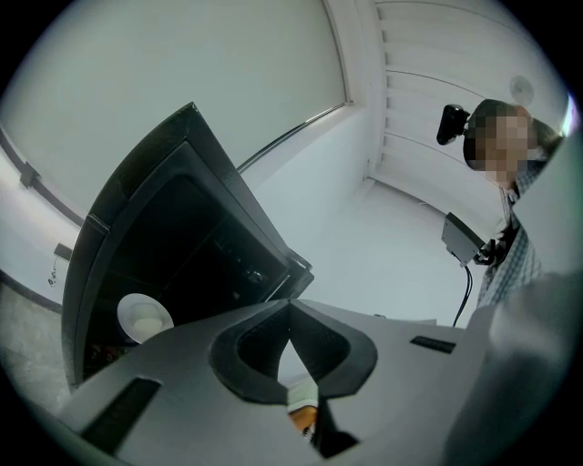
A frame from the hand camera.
Camera-to-spot at pixel 405,131 range? Answer in cm. Number only.
101.1
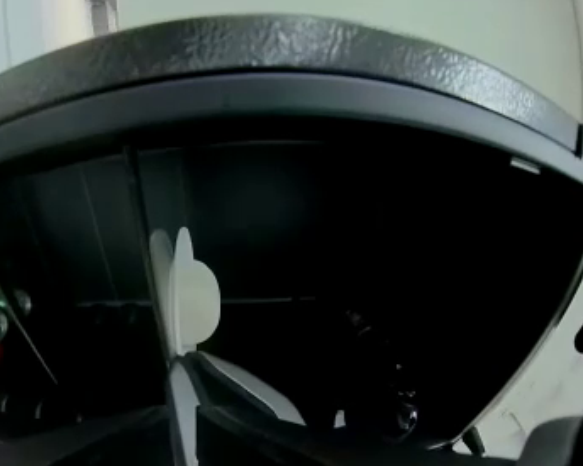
Camera-to-spot at pixel 260,217 range? Answer in cm. Number only.
38.6
